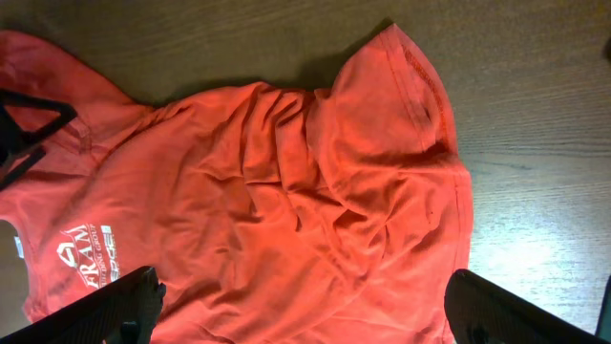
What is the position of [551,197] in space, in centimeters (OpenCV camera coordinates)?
(23.5, 2.5, 29.0)

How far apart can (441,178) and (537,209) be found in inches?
3.94

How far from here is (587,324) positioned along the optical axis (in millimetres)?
319

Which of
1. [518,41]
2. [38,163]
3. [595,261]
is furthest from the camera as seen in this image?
[38,163]

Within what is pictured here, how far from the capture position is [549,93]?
266mm

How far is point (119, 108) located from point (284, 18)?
20.2 cm

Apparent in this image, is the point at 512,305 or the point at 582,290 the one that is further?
the point at 582,290

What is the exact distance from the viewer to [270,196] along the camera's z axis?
31.9 centimetres

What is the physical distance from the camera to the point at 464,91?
27.8cm

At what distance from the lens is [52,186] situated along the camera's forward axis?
385 mm

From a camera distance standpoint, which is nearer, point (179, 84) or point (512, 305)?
point (512, 305)

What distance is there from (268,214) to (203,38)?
189 mm

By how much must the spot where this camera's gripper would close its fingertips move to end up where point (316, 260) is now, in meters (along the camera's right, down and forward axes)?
(0.015, 0.065, 0.251)

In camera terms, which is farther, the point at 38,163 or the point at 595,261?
the point at 38,163

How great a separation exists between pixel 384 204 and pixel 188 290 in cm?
27.2

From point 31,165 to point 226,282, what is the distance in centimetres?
26.8

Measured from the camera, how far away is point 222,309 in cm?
39.1

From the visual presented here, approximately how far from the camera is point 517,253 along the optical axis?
12.23 inches

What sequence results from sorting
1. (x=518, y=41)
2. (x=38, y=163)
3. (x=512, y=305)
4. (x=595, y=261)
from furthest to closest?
1. (x=38, y=163)
2. (x=595, y=261)
3. (x=518, y=41)
4. (x=512, y=305)

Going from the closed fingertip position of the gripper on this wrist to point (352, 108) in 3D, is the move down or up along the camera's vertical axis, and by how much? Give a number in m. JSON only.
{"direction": "up", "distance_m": 0.091}

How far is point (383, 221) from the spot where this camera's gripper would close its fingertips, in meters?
0.222

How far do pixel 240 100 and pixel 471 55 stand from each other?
21.5 cm

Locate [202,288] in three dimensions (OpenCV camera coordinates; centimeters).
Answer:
(-12.6, 14.8, 39.0)

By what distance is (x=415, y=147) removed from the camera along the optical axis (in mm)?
286

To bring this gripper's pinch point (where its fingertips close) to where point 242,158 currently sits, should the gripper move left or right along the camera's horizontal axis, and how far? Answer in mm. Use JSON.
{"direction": "left", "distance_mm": 63}

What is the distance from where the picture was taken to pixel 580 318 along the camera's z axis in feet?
1.044

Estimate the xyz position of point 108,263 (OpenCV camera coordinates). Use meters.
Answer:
(-0.260, 0.123, 0.410)
